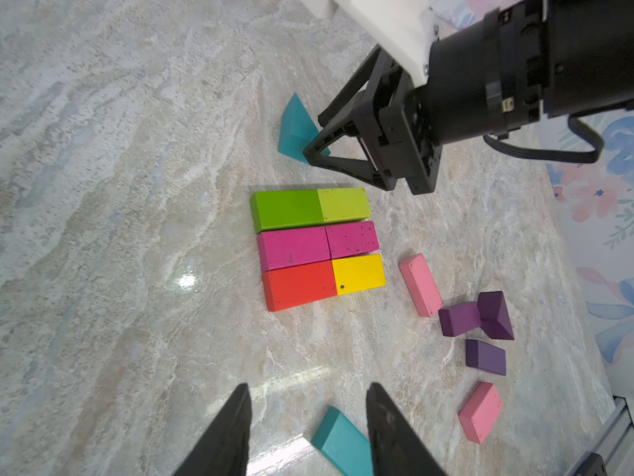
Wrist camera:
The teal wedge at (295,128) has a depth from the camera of 23.3 centimetres.
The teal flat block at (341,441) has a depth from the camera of 20.3 centimetres.
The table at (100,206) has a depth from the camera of 16.9 centimetres.
